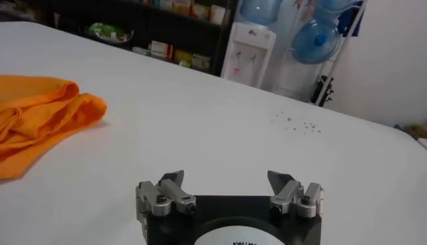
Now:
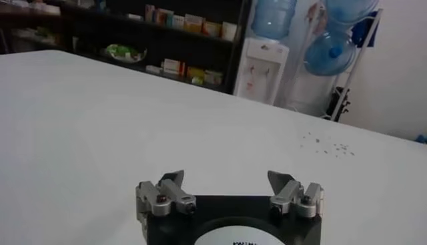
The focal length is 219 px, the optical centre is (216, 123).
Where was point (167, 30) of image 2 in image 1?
[155, 11]
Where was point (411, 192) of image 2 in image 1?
[366, 165]
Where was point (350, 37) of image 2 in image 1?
[336, 26]
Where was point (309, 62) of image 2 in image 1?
[296, 49]
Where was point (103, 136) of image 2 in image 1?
hidden
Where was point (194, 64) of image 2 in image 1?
[182, 47]
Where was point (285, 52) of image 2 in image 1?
[272, 38]
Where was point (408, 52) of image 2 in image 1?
[390, 43]
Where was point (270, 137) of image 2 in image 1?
[244, 114]
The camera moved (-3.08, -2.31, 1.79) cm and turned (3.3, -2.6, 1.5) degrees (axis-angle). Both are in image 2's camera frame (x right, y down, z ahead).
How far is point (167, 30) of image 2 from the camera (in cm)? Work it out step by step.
Same point in image 1: (155, 11)
Lens distortion: small
Corrected for the turn = (155, 11) rotated by (-3.3, 2.6, -1.5) degrees = (164, 29)
Disparity in x = 164 - 167 = -3 px, too small to triangulate
Depth by eye ≈ 188.1 cm
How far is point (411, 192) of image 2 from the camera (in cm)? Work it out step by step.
Same point in image 1: (366, 165)
Lens distortion: small
Corrected for the turn = (366, 165) rotated by (-3.3, 2.6, -1.5) degrees = (384, 176)
Disparity in x = 384 - 411 = -27 px
Pixels from centre = 384 - 216 = 168 px
Depth = (focal length · move right - pixels from centre · move ahead) / disparity = (219 · (-3.08) - 168 · 1.79) / (-27) = (-674.52 - 300.72) / (-27) = -975.24 / (-27) = 36.1 cm
